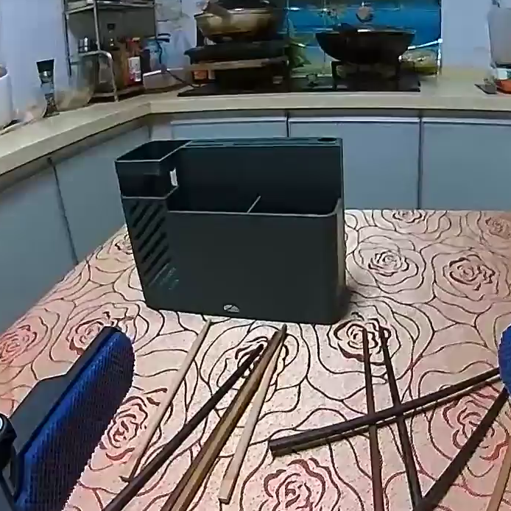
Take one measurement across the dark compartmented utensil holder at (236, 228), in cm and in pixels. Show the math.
Real span ≈ 16.9 cm
Opposite edges: (230, 140), (232, 315)
Apparent span = √((232 − 230)² + (315 − 140)²) = 175 px
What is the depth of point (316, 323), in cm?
42.1
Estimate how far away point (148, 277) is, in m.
0.438
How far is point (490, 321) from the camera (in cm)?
40.4
